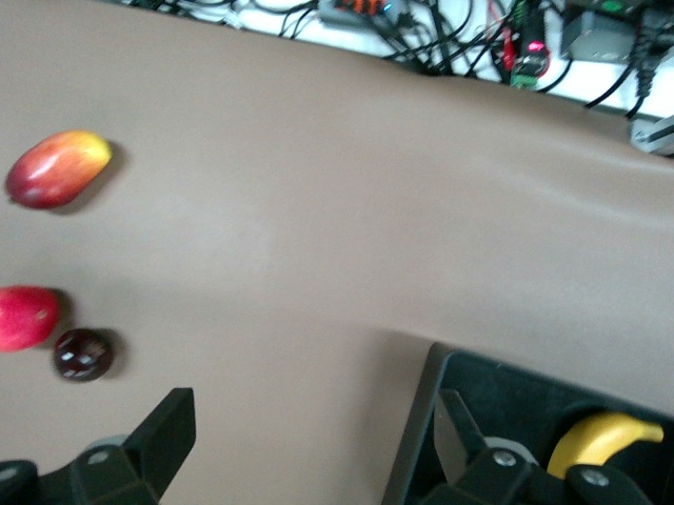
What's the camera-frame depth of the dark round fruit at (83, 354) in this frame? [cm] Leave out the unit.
43.8
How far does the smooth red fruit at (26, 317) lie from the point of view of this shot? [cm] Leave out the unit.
43.4
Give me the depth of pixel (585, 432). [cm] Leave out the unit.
43.4
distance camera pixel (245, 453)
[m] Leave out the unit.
0.478
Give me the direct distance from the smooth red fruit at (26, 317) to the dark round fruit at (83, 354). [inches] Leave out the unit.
2.8
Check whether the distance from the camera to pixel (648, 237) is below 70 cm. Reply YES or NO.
YES
